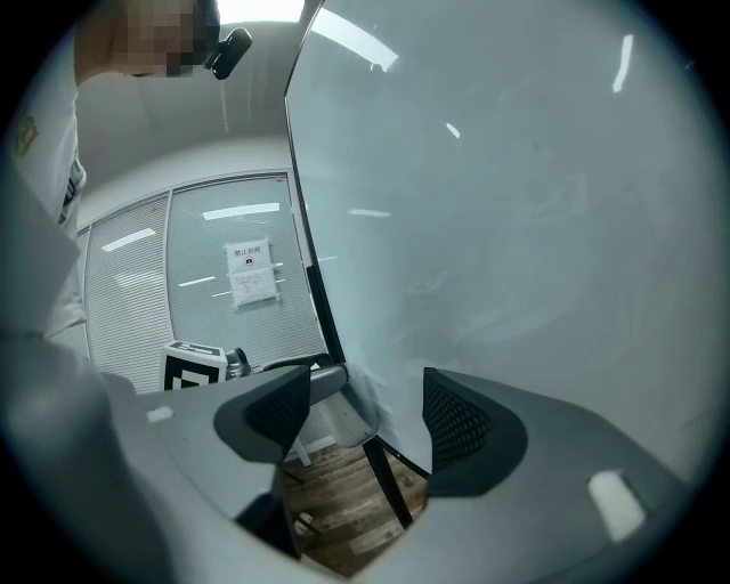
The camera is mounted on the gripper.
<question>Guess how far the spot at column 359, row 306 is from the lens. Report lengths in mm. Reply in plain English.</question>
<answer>From the lens, the spot at column 359, row 306 is about 197 millimetres away.</answer>
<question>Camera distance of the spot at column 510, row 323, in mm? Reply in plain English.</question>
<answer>The spot at column 510, row 323 has a depth from the camera of 72 millimetres.</answer>
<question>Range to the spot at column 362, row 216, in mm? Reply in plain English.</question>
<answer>The spot at column 362, row 216 sits 157 millimetres from the camera.</answer>
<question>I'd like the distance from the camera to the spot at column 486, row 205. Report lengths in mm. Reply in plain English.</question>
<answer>The spot at column 486, row 205 appears at a camera distance of 70 millimetres.</answer>
